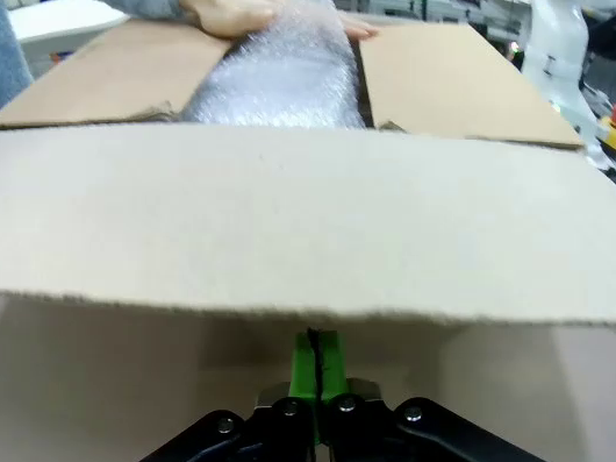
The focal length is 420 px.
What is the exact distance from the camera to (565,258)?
10.1 centimetres

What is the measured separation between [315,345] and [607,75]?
4514 mm

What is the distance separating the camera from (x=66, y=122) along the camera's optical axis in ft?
0.63

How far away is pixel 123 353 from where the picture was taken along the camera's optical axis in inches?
8.35

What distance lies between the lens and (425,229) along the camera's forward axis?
11.7cm

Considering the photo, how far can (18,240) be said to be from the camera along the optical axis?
0.10 meters

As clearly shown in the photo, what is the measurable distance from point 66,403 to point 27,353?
0.05 m

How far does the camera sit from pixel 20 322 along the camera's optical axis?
8.60 inches

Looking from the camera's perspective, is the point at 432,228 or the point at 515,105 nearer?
the point at 432,228

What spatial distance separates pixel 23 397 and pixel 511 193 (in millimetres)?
257

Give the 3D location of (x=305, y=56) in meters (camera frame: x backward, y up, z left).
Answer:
(-0.313, 0.137, 0.001)

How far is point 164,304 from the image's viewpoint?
8.5cm

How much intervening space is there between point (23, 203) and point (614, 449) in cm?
30.6

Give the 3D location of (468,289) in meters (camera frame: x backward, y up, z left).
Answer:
(-0.094, -0.014, -0.038)

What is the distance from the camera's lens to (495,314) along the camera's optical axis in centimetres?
8.7

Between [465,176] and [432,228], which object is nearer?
[432,228]

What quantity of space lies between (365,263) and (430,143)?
10.3cm

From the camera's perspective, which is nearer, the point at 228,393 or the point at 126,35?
the point at 228,393

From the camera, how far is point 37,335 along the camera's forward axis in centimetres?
21.4

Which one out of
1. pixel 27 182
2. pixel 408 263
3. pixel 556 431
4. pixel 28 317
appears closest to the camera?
pixel 408 263

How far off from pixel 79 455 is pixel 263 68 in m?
0.27

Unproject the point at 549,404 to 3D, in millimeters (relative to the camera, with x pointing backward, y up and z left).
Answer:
(-196, -96, -137)

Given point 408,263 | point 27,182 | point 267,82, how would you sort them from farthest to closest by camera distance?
point 267,82 > point 27,182 > point 408,263
